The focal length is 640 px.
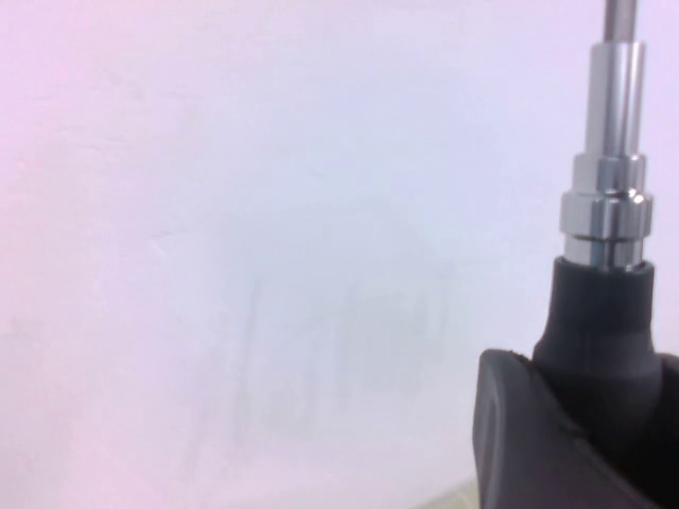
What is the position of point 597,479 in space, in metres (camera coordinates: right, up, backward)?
(0.028, -0.022, -0.069)

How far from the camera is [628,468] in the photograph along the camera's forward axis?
0.102 m

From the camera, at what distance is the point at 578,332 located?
9.8 cm

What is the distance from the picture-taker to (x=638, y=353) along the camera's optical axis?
9.8 centimetres

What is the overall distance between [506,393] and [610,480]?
2.4 cm

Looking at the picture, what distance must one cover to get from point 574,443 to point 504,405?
0.039 feet

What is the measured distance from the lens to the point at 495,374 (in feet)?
0.327

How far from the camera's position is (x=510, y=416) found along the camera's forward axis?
3.34 inches

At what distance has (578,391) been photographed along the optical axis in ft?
0.321

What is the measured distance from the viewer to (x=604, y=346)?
0.317 ft

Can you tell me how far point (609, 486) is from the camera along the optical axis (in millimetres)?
67

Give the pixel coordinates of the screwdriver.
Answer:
(608, 212)

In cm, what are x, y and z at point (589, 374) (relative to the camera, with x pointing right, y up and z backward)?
(3.8, -1.6, -9.7)
